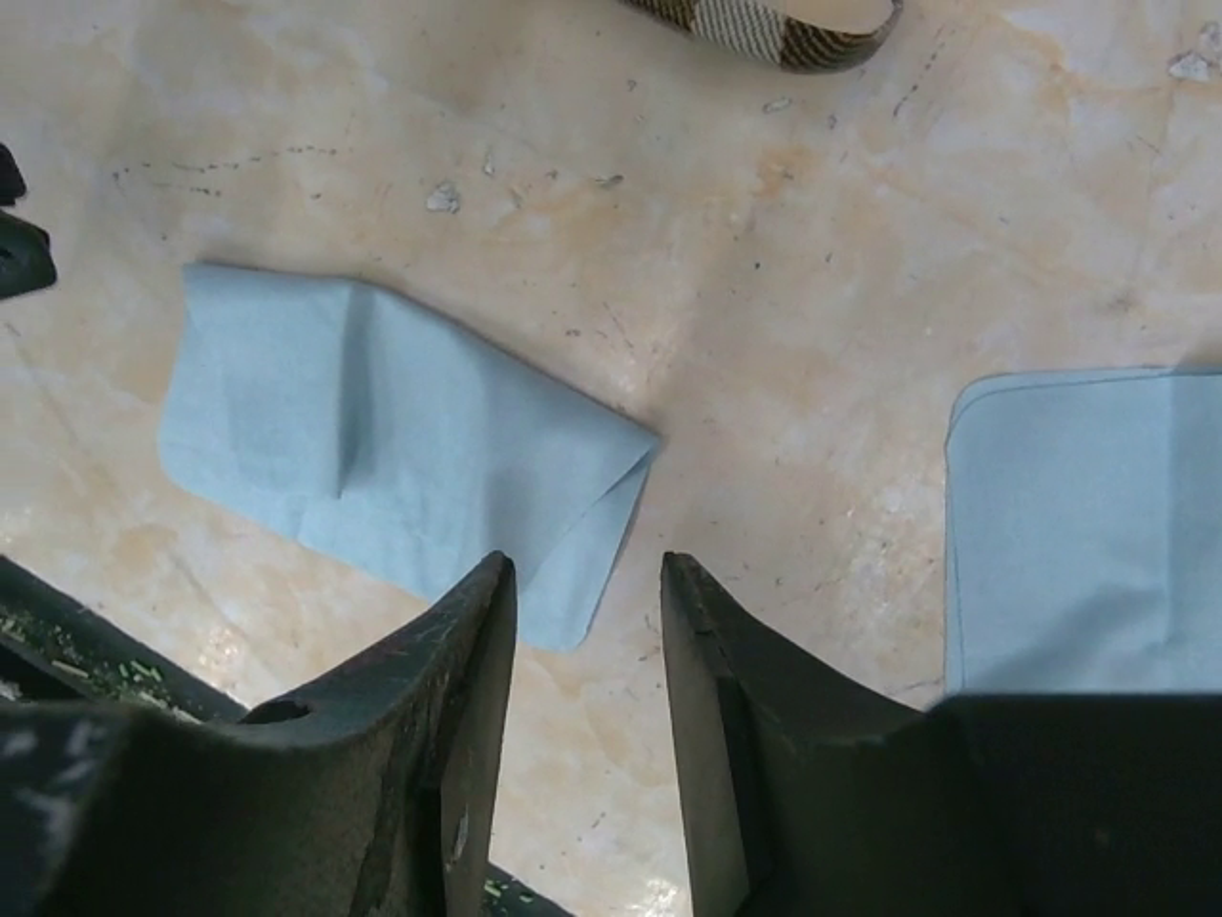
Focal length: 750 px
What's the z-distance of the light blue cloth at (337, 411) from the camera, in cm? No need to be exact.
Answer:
~21 centimetres
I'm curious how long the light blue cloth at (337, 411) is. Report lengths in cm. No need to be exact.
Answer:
~14 centimetres
